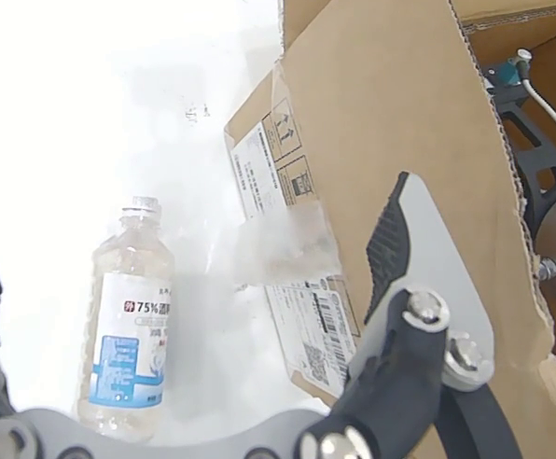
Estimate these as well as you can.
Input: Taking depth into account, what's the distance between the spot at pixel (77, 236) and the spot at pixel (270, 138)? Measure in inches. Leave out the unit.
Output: 7.8
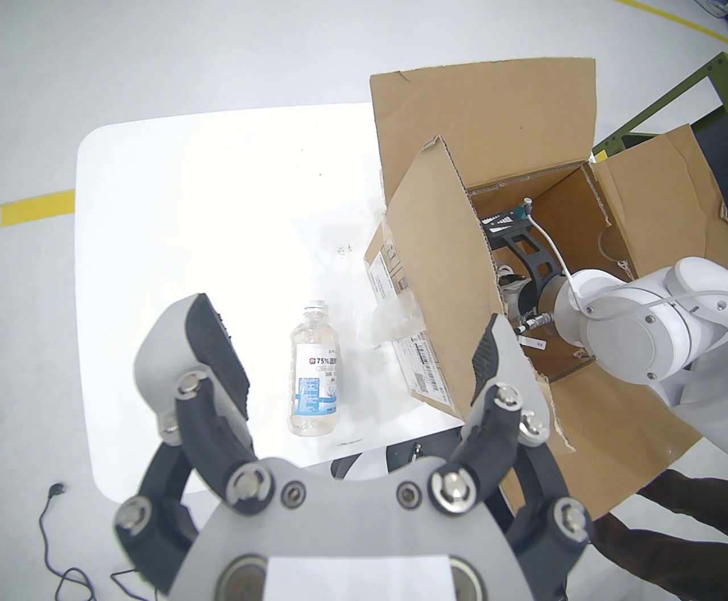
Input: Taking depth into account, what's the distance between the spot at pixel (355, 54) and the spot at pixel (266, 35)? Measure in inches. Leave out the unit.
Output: 17.3
